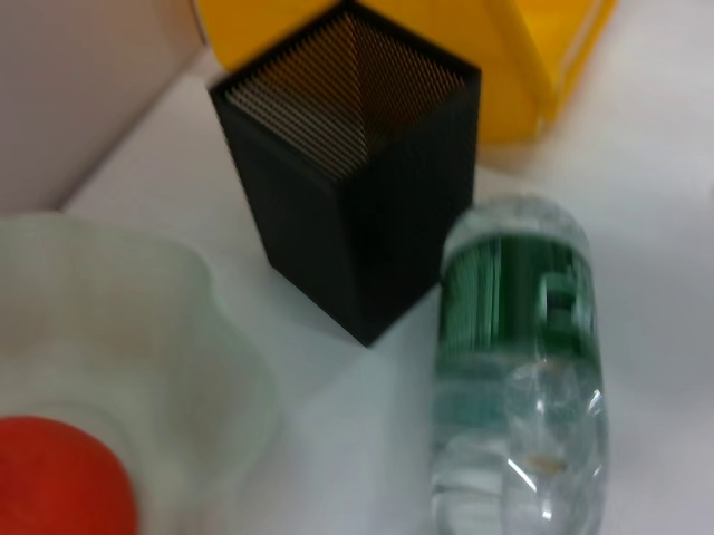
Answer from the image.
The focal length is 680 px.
Any idea how far point x=440, y=176 is from point x=115, y=241 in mm? Answer: 136
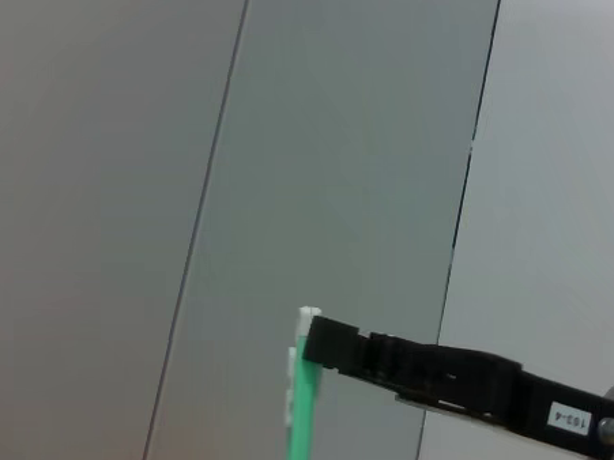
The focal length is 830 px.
Any idea how far point x=513, y=274 is from point x=565, y=270 in mm? Answer: 49
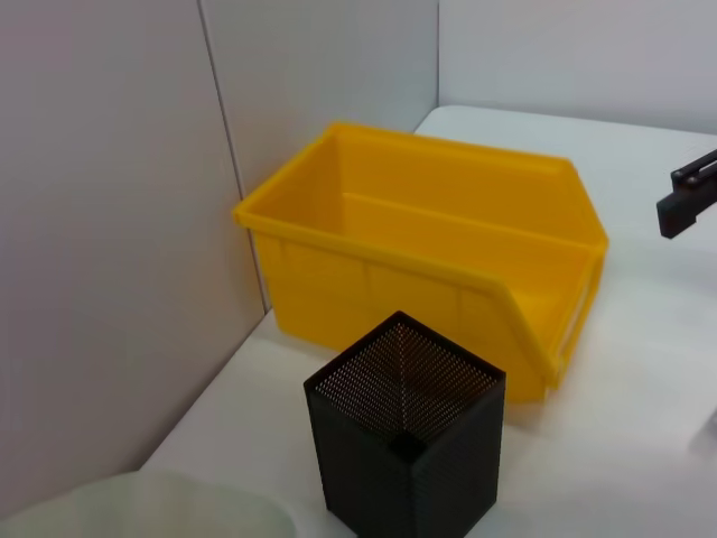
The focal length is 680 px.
Any idea how far point x=33, y=450 is from point x=63, y=401 in mm? Answer: 28
